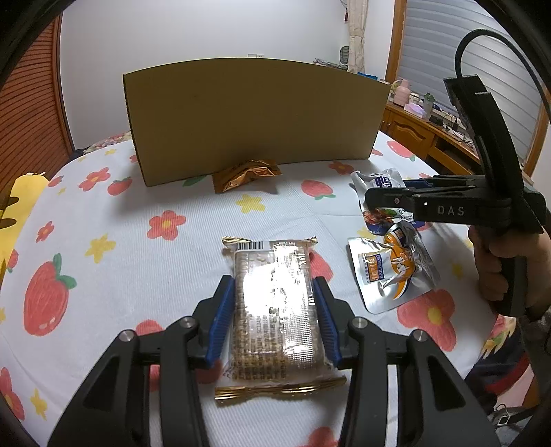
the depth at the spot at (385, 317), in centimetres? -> 12 cm
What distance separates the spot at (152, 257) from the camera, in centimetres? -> 13 cm
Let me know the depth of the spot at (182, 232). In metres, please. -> 0.15 m
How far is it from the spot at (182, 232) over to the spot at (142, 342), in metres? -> 0.10 m
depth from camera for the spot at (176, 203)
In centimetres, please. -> 18 cm
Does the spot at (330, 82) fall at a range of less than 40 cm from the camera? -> yes
